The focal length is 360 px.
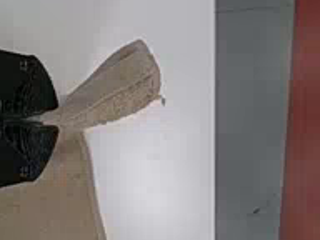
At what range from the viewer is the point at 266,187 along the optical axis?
2266mm

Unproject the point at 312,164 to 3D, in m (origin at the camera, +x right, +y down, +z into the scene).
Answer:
(1.144, 0.332, 2.641)

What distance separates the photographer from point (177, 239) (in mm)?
556

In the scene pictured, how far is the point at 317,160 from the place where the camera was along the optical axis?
268.4 centimetres

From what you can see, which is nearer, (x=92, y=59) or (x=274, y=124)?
(x=92, y=59)

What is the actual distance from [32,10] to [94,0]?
0.066 metres

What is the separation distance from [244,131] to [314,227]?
1535 millimetres

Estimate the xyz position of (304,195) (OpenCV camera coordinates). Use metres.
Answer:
(1.092, 0.575, 2.670)

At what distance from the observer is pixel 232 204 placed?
206.8 centimetres

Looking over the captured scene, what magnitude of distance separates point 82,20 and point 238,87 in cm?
154.0

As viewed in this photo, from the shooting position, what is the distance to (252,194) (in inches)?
85.62

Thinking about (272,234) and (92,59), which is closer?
(92,59)

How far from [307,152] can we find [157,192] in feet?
7.525

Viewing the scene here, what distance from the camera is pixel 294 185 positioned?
2519mm

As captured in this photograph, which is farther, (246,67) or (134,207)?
(246,67)

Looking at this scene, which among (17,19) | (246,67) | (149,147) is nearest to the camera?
(17,19)

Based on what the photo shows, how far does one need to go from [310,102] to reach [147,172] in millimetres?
2168

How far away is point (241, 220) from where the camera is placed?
216.4cm

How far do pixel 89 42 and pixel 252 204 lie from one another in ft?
6.605

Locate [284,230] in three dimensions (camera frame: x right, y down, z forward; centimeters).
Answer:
(90.7, 80.9, 258.2)

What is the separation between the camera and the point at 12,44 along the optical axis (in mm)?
352

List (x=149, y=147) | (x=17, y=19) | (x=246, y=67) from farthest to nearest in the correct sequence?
1. (x=246, y=67)
2. (x=149, y=147)
3. (x=17, y=19)

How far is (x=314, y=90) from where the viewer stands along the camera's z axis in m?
2.379
